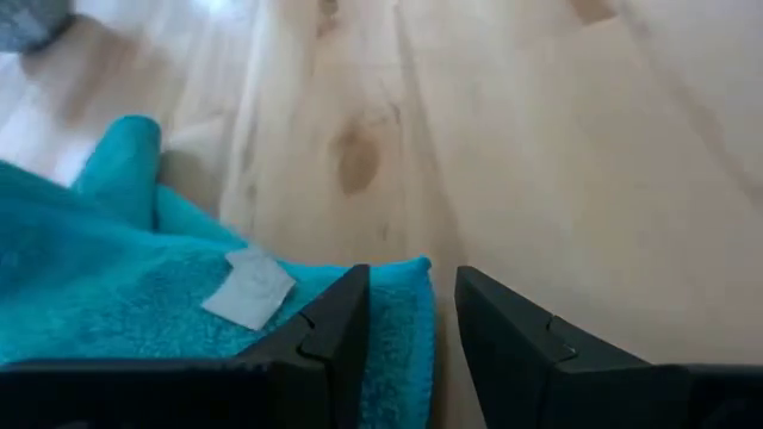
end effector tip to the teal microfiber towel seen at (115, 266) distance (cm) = 10.9
